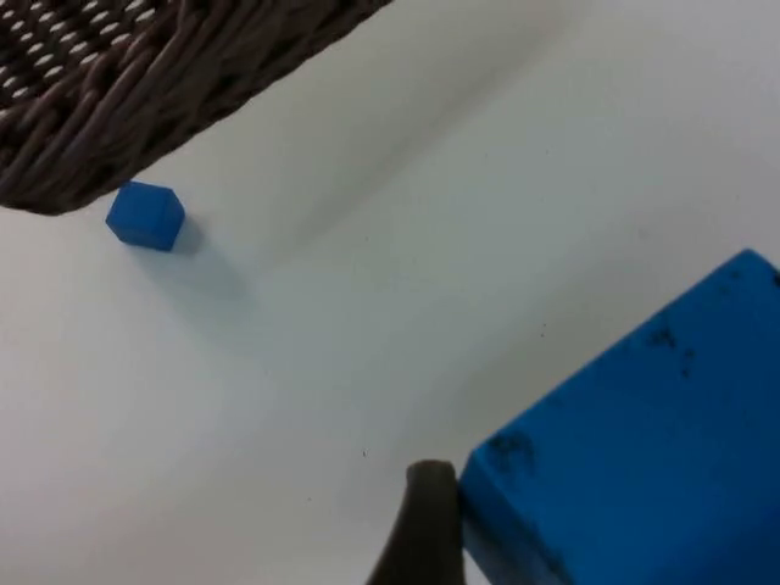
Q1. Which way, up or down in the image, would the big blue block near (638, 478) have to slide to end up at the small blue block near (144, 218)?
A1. up

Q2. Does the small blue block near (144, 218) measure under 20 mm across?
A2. no

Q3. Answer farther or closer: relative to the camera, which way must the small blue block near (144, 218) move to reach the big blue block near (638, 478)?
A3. closer

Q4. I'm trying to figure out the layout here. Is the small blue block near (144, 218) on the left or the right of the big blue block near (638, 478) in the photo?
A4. left

